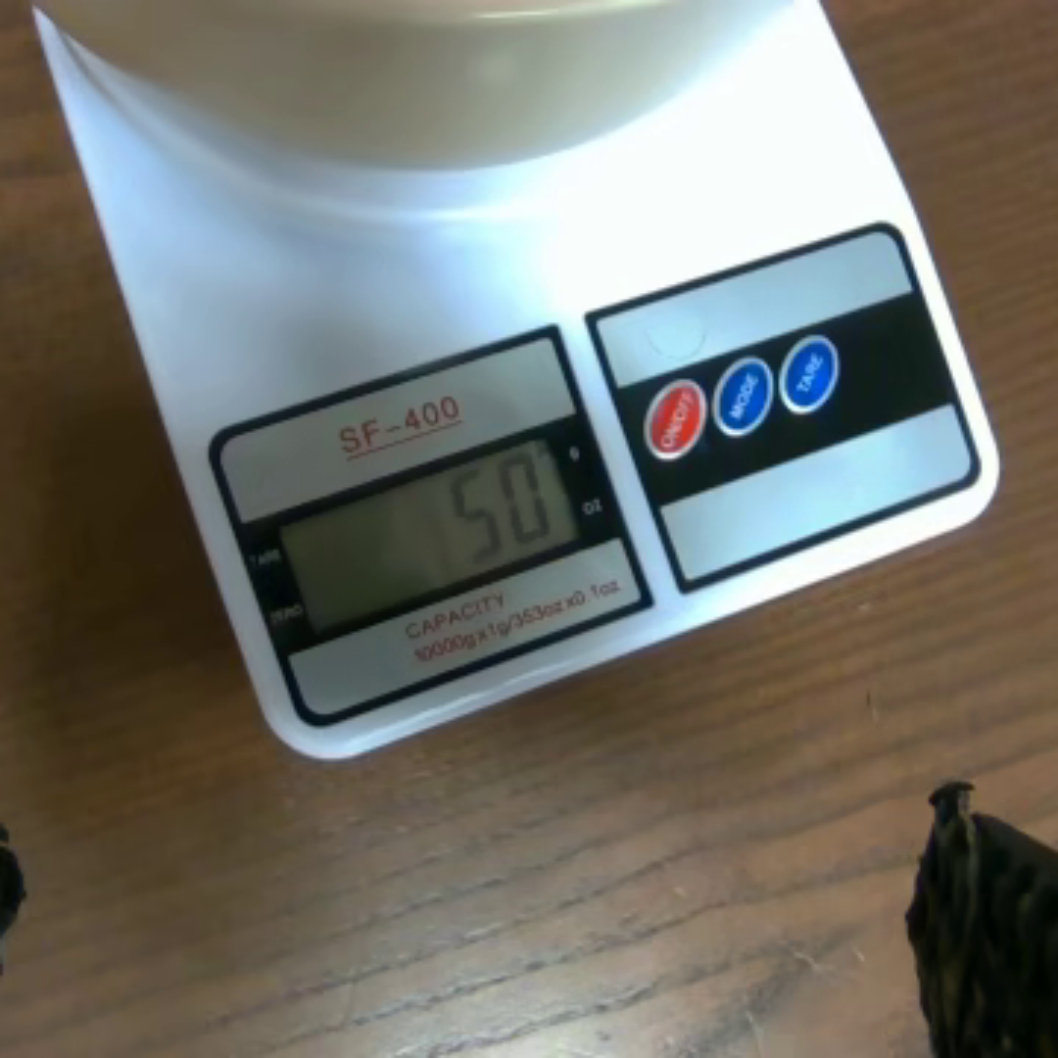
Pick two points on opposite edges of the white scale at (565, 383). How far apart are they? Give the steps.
Real size ~ 14.6 cm
Edges: (159, 398), (886, 155)
Size in pixels = sqrt((886 - 159)**2 + (398 - 155)**2) = 767 px
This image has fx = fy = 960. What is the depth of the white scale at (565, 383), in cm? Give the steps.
Distance = focal length * real size / size in pixels = 960 * 14.6 / 767 = 18.3 cm
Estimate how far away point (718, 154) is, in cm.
18.3
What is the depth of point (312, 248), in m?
0.170
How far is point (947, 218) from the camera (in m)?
0.213
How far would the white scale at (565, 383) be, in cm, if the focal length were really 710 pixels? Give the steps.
Distance = focal length * real size / size in pixels = 710 * 14.6 / 767 = 13.5 cm
